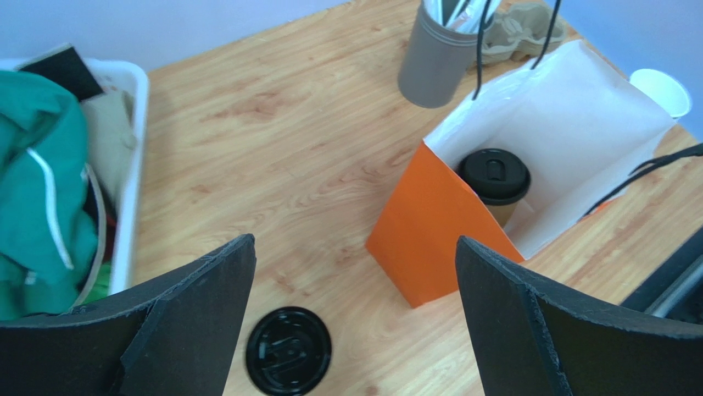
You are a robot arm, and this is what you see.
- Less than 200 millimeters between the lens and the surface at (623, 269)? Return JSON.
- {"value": false}
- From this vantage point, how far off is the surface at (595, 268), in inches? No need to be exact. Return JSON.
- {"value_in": 21}
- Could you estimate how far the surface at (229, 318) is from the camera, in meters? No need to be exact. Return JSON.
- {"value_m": 0.12}
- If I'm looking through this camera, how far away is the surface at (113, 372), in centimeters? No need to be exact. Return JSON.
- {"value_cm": 6}
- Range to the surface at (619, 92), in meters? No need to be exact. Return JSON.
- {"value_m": 0.33}
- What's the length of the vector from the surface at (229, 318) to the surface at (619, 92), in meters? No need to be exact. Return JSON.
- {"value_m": 0.38}
